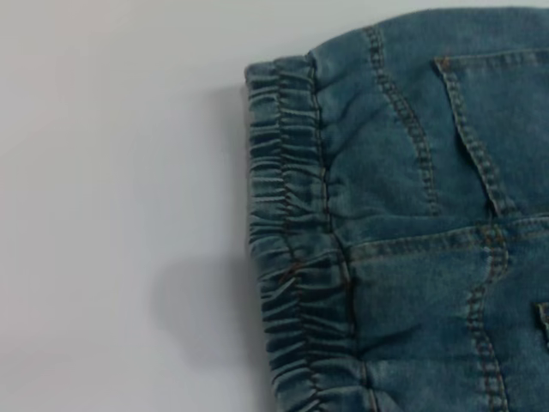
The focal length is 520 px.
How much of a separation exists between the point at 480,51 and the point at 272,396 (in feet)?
0.877

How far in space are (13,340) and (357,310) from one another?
0.170 m

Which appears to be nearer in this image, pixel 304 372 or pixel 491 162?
pixel 304 372

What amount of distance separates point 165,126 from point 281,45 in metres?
0.102

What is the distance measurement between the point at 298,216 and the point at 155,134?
0.103 m

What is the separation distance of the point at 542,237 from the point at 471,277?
55 mm

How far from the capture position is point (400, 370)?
0.256 m

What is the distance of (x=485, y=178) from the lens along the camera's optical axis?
31.6cm

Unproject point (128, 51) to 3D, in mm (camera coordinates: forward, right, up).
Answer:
(346, -92, 104)

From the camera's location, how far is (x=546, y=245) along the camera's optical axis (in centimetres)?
29.2

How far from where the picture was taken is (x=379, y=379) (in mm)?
252

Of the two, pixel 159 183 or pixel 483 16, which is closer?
pixel 159 183

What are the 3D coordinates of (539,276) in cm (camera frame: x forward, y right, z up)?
(28.5, 14.7, -3.7)

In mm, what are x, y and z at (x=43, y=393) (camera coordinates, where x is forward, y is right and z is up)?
(247, -105, -87)

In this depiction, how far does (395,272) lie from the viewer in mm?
270

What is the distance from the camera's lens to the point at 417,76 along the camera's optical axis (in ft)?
1.125

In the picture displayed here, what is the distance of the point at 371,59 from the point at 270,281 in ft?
0.543

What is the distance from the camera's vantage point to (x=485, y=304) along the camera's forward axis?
0.275 m

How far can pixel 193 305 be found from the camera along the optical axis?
0.893ft

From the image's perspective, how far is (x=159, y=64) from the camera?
1.126 feet

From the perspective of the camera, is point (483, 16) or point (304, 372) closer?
point (304, 372)
